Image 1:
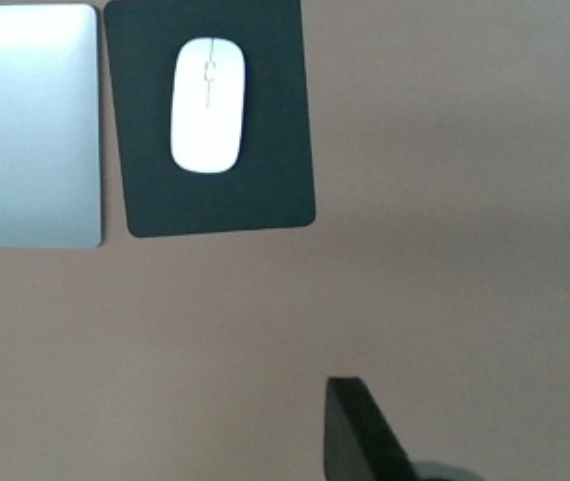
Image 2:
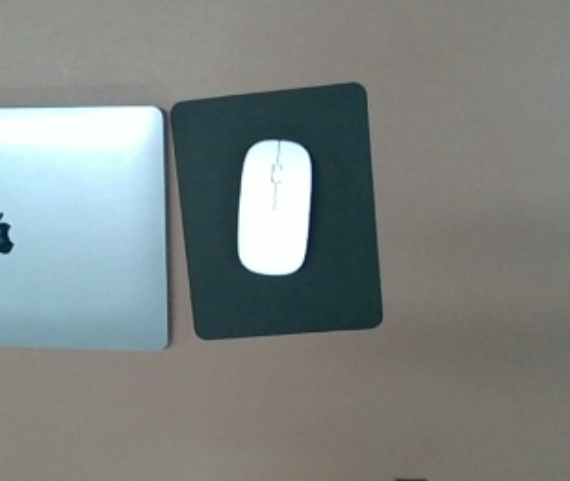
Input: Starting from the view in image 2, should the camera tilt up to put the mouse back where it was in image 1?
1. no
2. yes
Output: 1
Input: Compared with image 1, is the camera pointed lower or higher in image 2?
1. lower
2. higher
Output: 2
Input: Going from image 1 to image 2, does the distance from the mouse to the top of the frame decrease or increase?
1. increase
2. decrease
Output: 1
